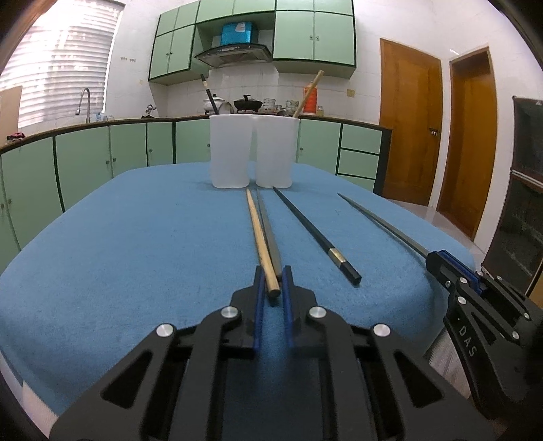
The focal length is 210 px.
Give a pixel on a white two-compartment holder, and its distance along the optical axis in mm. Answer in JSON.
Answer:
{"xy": [230, 151], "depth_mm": 319}

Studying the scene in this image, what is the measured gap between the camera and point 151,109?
1.89 m

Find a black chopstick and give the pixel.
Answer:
(209,93)

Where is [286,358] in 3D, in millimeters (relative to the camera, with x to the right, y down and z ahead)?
(6, 63, 83)

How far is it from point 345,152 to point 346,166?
0.13 m

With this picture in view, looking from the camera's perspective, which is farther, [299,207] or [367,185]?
[367,185]

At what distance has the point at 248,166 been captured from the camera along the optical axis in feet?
1.13

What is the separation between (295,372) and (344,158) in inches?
72.97

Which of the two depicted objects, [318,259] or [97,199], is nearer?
[318,259]

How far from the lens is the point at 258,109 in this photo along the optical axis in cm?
192.9

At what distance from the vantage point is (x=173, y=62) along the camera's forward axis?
163.6 cm

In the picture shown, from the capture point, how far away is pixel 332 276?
0.14 metres

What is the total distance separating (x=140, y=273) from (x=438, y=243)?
30.2 centimetres

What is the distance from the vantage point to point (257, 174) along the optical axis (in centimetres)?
35.0

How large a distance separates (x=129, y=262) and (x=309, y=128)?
1795 millimetres

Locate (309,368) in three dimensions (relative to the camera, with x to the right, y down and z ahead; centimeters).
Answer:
(1.6, 6.7, 7.8)

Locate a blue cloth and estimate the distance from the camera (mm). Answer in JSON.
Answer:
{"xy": [153, 237], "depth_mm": 173}

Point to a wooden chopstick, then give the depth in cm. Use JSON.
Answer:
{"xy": [260, 237], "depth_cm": 17.1}

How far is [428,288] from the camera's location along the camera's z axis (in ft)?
0.41

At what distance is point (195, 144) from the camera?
75.09 inches

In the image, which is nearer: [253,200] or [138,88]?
[253,200]
